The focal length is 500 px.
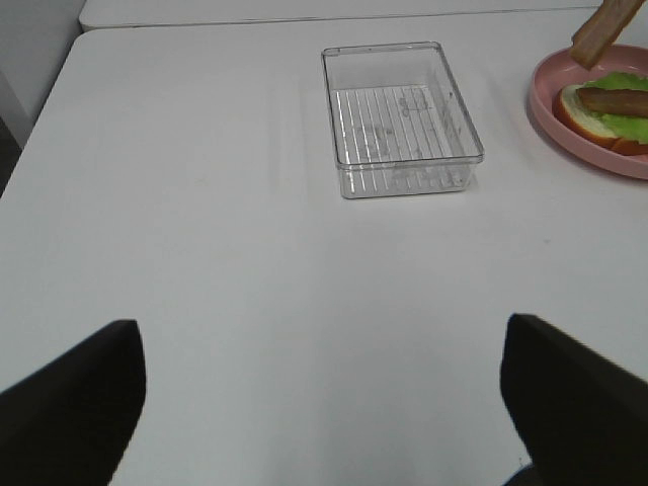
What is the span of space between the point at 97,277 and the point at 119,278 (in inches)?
0.75

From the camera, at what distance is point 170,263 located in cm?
43.3

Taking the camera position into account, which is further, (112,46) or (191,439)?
(112,46)

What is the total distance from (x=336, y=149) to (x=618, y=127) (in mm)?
280

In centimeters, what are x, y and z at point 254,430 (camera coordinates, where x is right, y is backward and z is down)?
(-4.6, -34.2, 14.3)

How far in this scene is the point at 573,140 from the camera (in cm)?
49.6

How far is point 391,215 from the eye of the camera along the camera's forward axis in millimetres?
466

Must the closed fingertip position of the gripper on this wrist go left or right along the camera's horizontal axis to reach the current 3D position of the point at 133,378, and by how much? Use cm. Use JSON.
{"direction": "left", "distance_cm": 4.3}

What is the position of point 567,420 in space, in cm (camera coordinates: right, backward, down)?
(4.6, -9.4, 3.7)

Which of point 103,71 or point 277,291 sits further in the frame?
point 103,71

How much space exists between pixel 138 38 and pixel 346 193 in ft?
1.280

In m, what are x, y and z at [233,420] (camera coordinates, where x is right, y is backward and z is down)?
(-0.061, -0.347, 0.138)

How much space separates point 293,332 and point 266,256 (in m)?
0.078

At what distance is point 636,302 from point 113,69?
1.998 feet

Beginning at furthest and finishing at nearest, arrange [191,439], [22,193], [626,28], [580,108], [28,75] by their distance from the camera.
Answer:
[626,28]
[28,75]
[580,108]
[22,193]
[191,439]

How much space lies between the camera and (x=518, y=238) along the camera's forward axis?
44.7 cm

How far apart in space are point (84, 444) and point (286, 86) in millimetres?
543

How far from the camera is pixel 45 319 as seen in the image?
0.400 metres

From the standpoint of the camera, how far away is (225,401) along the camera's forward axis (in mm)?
355

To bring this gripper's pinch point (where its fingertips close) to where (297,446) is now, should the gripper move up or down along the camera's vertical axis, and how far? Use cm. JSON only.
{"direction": "down", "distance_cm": 11.8}

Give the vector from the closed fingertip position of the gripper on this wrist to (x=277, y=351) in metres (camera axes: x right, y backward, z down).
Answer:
(-0.033, -0.258, 0.068)

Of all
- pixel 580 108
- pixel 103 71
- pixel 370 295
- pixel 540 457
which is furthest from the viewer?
pixel 103 71

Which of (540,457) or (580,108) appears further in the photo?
(580,108)

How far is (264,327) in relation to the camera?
0.393 m

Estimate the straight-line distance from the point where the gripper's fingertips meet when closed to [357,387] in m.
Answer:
0.257

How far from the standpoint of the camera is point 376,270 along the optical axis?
0.426 m

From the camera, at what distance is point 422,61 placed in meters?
0.570
